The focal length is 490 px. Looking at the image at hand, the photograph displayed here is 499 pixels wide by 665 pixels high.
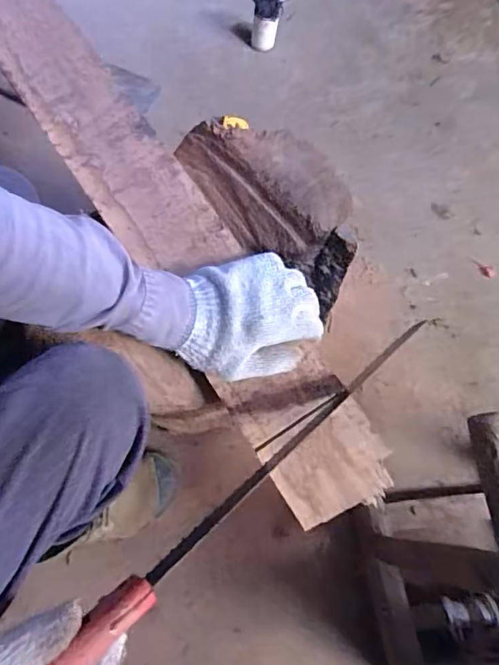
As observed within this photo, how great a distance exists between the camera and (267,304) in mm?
473

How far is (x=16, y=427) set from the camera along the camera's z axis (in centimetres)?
32.9

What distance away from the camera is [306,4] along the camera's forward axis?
1.09 meters

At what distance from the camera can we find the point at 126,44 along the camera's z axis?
1.03 meters

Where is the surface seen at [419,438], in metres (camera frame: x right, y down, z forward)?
(0.263, 0.159, 0.848)

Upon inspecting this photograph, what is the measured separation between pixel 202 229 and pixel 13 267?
0.809ft

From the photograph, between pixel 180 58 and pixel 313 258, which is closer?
pixel 313 258

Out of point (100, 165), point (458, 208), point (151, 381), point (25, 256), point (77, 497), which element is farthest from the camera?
point (458, 208)

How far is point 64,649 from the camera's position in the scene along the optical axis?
32.4cm

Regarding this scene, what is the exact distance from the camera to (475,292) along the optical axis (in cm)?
92.7

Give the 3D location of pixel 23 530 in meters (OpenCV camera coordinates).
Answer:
(-0.151, 0.129, 0.330)

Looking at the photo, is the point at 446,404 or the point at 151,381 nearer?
the point at 151,381

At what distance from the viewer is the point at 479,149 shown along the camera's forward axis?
1.02 m

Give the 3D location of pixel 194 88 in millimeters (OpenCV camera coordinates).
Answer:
(-122, -556, 1032)

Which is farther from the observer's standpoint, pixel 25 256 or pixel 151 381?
pixel 151 381

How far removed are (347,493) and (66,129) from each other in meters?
0.50

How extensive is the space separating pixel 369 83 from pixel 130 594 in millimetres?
1069

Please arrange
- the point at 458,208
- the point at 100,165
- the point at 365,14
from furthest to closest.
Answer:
1. the point at 365,14
2. the point at 458,208
3. the point at 100,165

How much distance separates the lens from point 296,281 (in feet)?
1.62

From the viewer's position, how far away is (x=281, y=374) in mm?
501

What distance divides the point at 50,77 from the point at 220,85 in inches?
22.47

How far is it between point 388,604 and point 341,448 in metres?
0.36

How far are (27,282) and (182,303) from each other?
153mm
